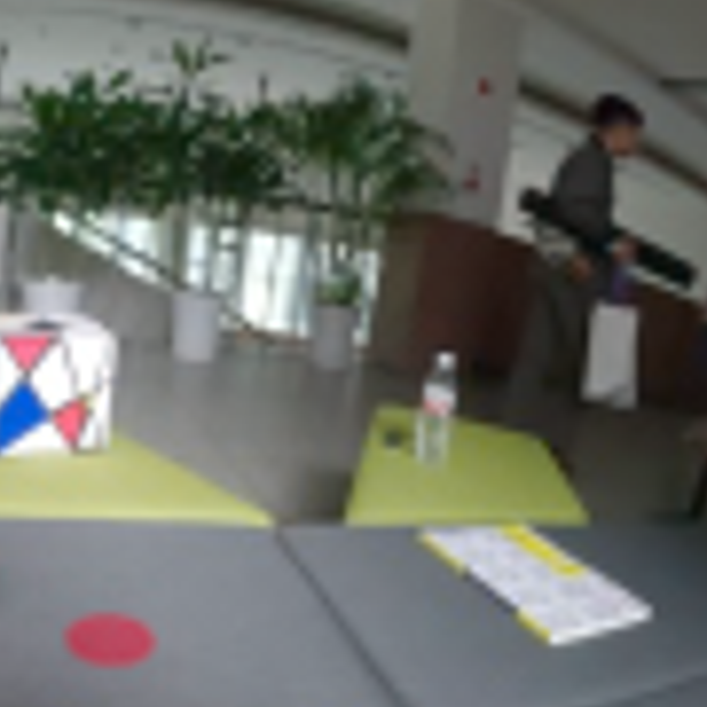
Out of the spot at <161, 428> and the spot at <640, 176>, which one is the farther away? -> The spot at <640, 176>
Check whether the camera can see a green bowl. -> No
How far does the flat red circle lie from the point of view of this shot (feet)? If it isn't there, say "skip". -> 2.0 ft
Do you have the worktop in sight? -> Yes
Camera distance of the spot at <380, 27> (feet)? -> 19.5 ft
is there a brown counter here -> Yes
